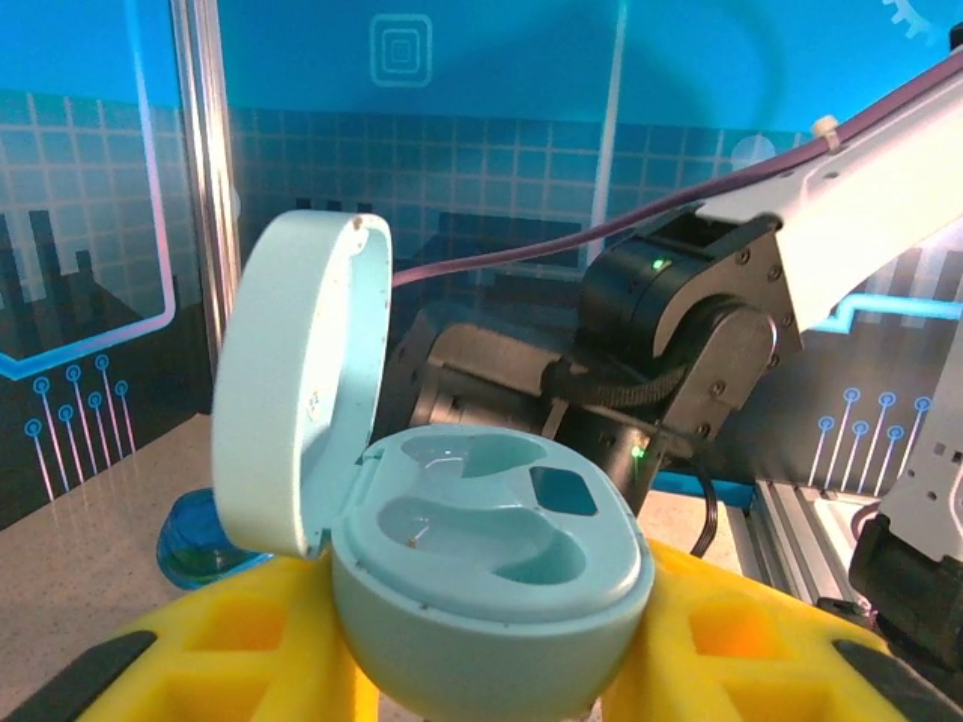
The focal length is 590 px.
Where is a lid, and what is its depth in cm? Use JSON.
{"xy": [303, 354], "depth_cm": 6.5}
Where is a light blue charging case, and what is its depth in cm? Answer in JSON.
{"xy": [522, 640], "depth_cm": 6.0}
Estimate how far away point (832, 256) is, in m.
0.234
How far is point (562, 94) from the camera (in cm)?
63.8
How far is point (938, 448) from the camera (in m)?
0.358
